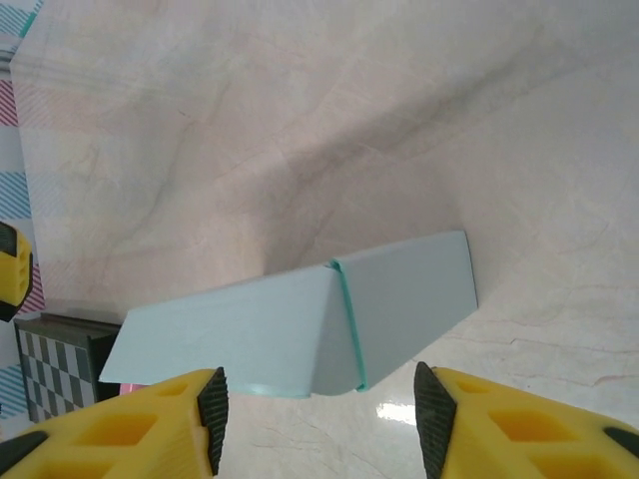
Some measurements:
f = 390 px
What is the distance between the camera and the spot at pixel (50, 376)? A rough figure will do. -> ~56 cm.
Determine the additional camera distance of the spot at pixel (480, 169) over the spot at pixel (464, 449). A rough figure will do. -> ~12 cm.
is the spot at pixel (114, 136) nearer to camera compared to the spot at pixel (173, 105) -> No.
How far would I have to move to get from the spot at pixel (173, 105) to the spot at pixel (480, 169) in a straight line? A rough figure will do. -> ~28 cm.
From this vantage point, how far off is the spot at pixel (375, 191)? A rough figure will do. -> ~23 cm.
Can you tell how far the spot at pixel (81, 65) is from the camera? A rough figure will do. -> ~48 cm.
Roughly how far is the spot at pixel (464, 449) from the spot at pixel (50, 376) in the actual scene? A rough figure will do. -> ~66 cm.
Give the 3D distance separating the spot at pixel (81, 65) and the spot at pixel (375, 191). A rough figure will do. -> ~46 cm.
